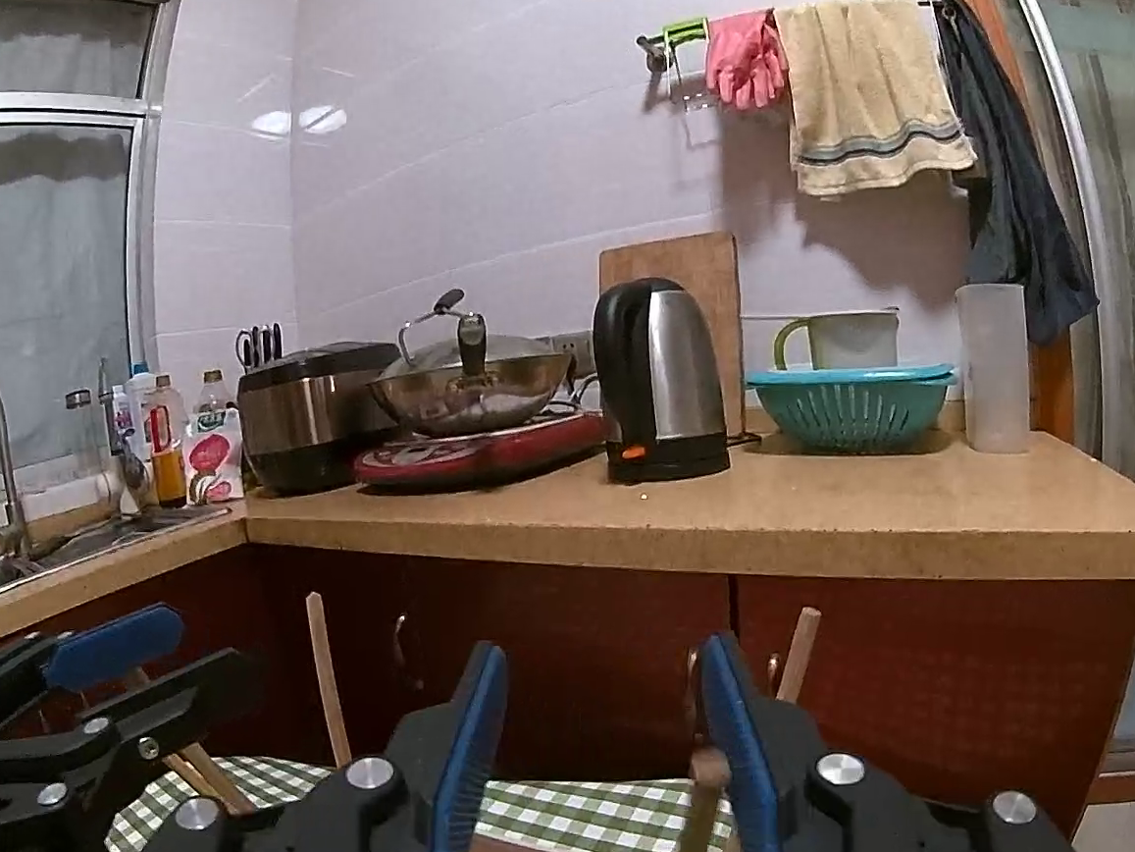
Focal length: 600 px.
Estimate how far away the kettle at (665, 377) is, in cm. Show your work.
Actual size: about 13.6 cm
Edge pixels: (601, 386), (717, 371)
Size in pixels = sqrt((717 - 601)^2 + (386 - 371)^2) = 117 px
Distance from the camera = focal length * actual size / size in pixels = 600 * 13.6 / 117 = 69.7 cm
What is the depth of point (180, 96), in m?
0.99
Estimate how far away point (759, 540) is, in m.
0.46
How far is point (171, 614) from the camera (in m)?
0.18
